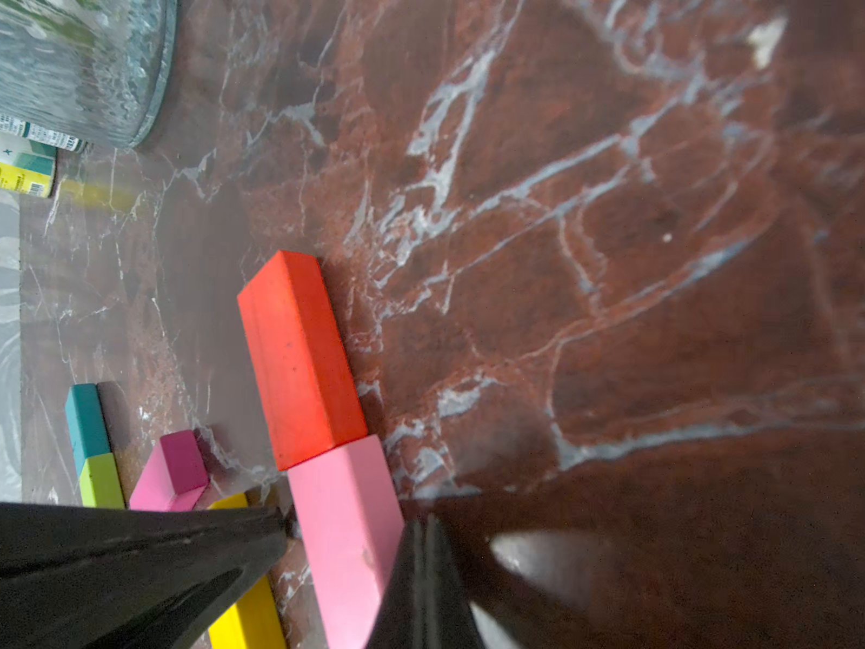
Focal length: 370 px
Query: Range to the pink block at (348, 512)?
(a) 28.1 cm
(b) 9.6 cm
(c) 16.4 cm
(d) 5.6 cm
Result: (b) 9.6 cm
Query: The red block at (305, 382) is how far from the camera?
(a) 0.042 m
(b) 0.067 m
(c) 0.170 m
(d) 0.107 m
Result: (d) 0.107 m
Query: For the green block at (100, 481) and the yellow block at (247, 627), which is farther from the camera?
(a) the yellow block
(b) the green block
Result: (b) the green block
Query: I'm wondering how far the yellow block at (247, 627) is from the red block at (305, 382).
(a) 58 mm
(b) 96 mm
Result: (b) 96 mm
